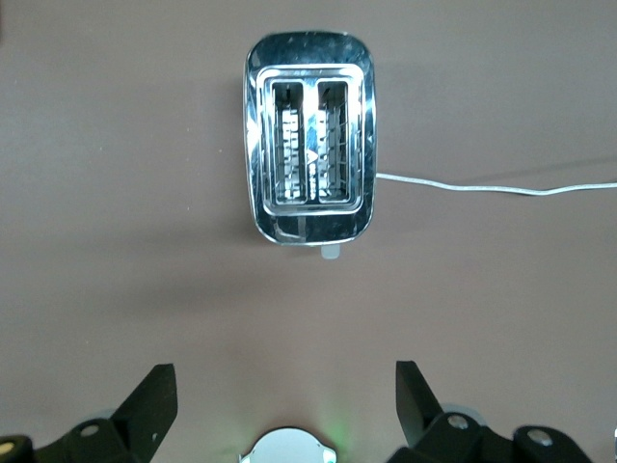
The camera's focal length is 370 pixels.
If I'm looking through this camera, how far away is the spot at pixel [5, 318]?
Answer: The camera is 0.640 metres from the spot at pixel [5, 318].
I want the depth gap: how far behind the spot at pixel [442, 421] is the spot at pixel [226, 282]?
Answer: The spot at pixel [226, 282] is farther by 0.542 metres.
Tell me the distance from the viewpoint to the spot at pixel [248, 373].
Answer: The depth is 0.684 metres.
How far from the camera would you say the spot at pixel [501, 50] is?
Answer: Looks like 0.595 metres.
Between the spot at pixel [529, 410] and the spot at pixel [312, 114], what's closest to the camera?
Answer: The spot at pixel [312, 114], it seems.
